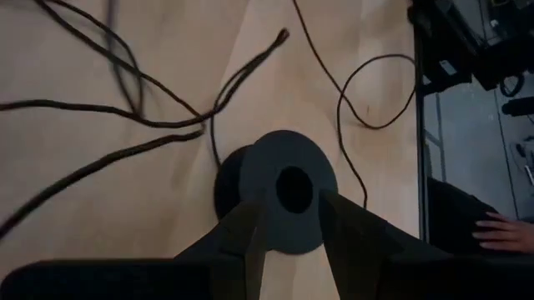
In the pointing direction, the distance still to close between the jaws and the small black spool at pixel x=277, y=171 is 35 mm.
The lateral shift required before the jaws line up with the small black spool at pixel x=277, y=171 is 6 mm left.
